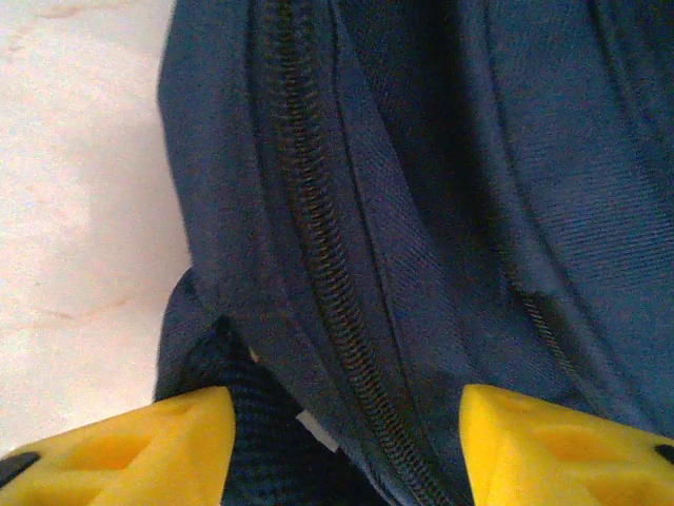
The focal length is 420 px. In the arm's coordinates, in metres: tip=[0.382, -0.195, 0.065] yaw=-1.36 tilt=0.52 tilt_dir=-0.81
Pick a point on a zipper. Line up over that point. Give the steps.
Zipper: pixel (296, 99)
Where the gripper would land: (325, 385)
Error right in the image ≈ -0.003 m
Error up in the image ≈ 0.067 m
Image right, in the arm's axes = (cos(yaw), sin(yaw)) = (cos(-1.36), sin(-1.36)) = (0.209, -0.978)
Image up, in the arm's axes = (-sin(yaw), cos(yaw)) = (0.978, 0.209)
Move = error right · image right + error up · image up = -0.003 · (0.209, -0.978) + 0.067 · (0.978, 0.209) = (0.065, 0.017) m
New position = tip + move = (0.382, -0.195) + (0.065, 0.017) = (0.447, -0.178) m
Distance to move = √(0.065² + 0.017²) = 0.067 m
Lined up before the move (within 0.02 m)? 0.067 ≥ 0.02, so no
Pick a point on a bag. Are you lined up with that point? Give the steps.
Bag: pixel (424, 189)
Where the gripper would land: (325, 385)
Error right in the image ≈ 0.037 m
Error up in the image ≈ 0.046 m
Image right, in the arm's axes = (cos(yaw), sin(yaw)) = (cos(-1.36), sin(-1.36)) = (0.209, -0.978)
Image up, in the arm's axes = (-sin(yaw), cos(yaw)) = (0.978, 0.209)
Move = error right · image right + error up · image up = 0.037 · (0.209, -0.978) + 0.046 · (0.978, 0.209) = (0.053, -0.027) m
New position = tip + move = (0.382, -0.195) + (0.053, -0.027) = (0.435, -0.222) m
Distance to move = √(0.053² + (-0.027)²) = 0.059 m
Lined up (within 0.02 m)? 0.059 ≥ 0.02, so no
